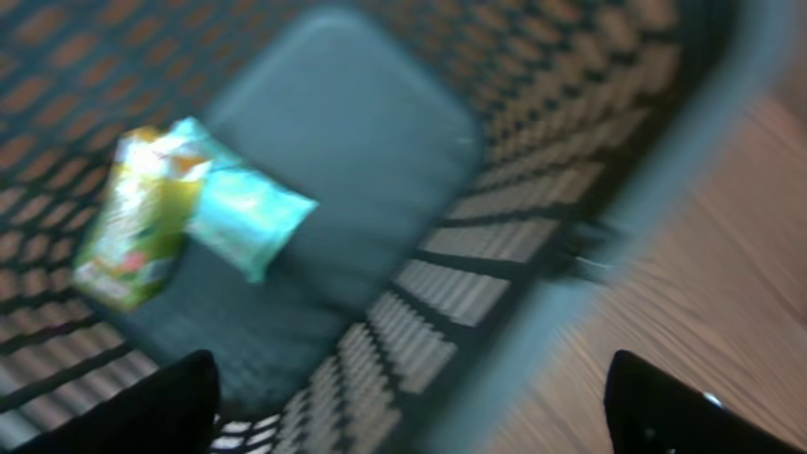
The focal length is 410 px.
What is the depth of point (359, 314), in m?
0.367
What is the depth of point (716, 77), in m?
0.160
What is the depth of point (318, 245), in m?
0.375
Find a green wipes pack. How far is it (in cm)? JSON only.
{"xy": [250, 213], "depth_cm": 35.3}
